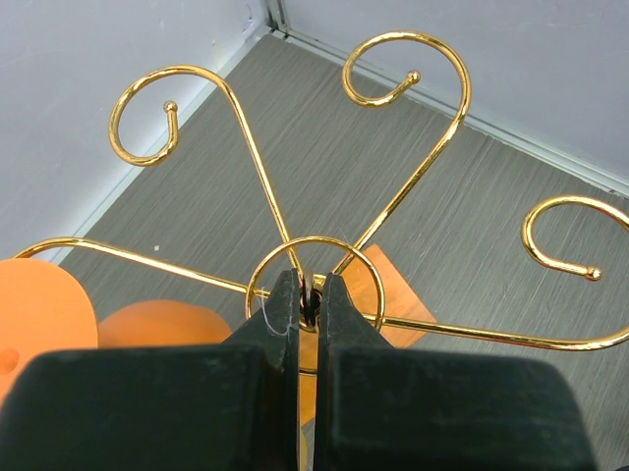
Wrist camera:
What's the range from the camera to the spot at column 257, row 135?
A. 122 centimetres
B. 257 centimetres
C. 542 centimetres
D. 58 centimetres
Answer:
D.
Let me know the depth of the spot at column 535, row 46.
A. 27 centimetres
B. 130 centimetres
C. 46 centimetres
D. 77 centimetres
Answer:
C.
Estimate the distance from the camera to the spot at column 485, row 189.
A. 51 centimetres
B. 31 centimetres
Answer:
A.
So is the spot at column 302, row 199 further from the camera than 70 centimetres, would you say?
A. Yes
B. No
Answer:
B.
Camera-to-spot at column 453, row 182 range?
A. 113 centimetres
B. 52 centimetres
C. 24 centimetres
Answer:
B.
Range to the spot at column 546, row 55?
A. 46 centimetres
B. 14 centimetres
C. 25 centimetres
Answer:
A.
